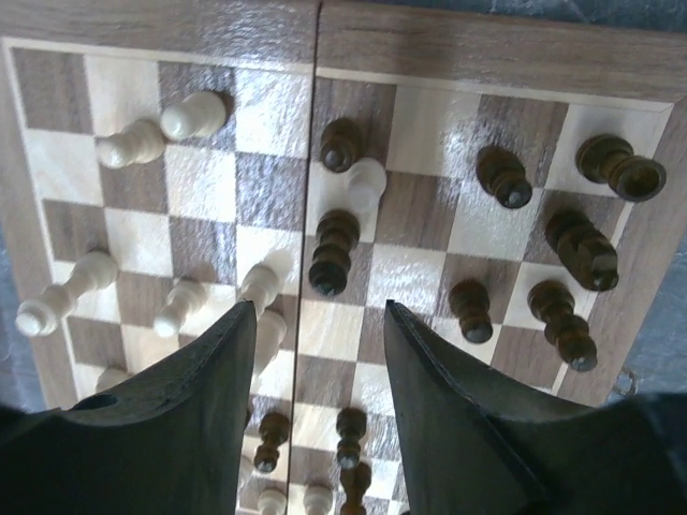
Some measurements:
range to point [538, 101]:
161 millimeters
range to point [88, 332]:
228 millimeters
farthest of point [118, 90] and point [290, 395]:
point [290, 395]
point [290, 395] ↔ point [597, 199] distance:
161 millimeters
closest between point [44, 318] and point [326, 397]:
point [44, 318]
